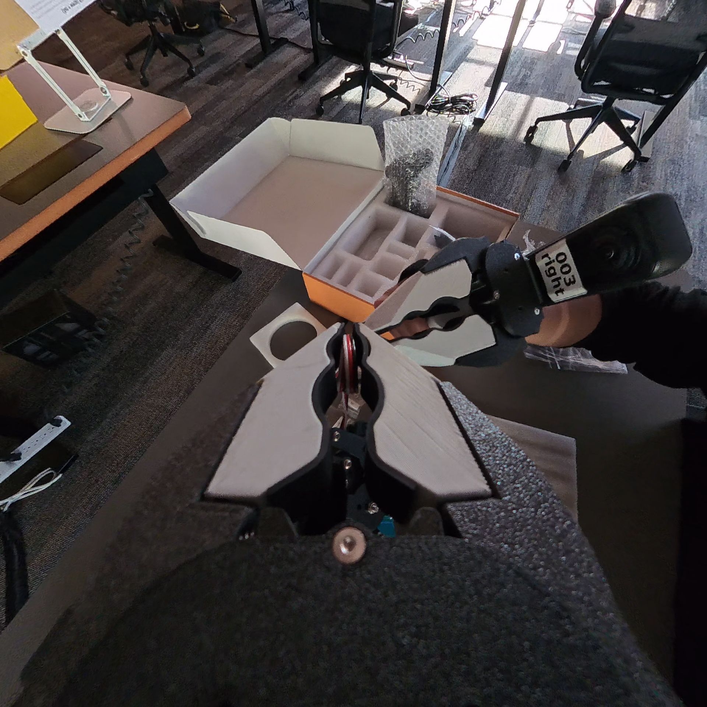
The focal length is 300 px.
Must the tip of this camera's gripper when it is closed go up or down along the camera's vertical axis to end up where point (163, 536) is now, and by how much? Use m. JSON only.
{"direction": "down", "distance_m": 0.049}

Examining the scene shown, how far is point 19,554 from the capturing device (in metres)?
1.019

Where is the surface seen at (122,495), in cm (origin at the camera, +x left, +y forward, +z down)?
(35.4, 45.5, 21.8)

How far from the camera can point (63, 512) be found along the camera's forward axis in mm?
1084

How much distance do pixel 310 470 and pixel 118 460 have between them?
1472 mm

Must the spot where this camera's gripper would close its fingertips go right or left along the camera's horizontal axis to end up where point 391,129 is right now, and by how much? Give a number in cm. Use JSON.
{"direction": "right", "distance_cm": 7.2}

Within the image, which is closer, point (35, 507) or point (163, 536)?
point (163, 536)

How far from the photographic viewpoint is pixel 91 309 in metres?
1.477

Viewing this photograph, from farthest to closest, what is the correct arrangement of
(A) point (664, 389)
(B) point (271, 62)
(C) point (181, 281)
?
1. (B) point (271, 62)
2. (C) point (181, 281)
3. (A) point (664, 389)

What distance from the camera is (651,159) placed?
1.869 metres

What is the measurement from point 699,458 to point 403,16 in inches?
99.81

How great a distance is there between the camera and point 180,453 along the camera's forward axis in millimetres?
72

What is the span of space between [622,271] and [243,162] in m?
0.756

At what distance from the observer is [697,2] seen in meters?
1.284

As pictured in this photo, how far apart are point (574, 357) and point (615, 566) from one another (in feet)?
1.028

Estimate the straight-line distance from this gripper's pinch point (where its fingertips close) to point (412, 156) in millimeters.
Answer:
569

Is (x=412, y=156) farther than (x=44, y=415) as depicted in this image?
No

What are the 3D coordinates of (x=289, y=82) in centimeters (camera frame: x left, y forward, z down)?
(52.2, 241.1, -220.5)

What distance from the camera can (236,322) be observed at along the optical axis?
1421 millimetres

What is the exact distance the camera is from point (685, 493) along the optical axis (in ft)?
1.423

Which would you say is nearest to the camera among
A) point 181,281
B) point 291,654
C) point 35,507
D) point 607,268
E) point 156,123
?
point 291,654

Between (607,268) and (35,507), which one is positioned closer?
(607,268)

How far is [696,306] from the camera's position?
0.329 meters

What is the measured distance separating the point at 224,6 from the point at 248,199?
4.370 m

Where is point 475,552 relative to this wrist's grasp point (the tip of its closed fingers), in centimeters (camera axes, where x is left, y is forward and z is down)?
(-2.1, -10.2, 4.8)

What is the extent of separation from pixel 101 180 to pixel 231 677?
1.096 m

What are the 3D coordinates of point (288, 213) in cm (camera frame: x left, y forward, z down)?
(14.1, 63.8, -30.1)
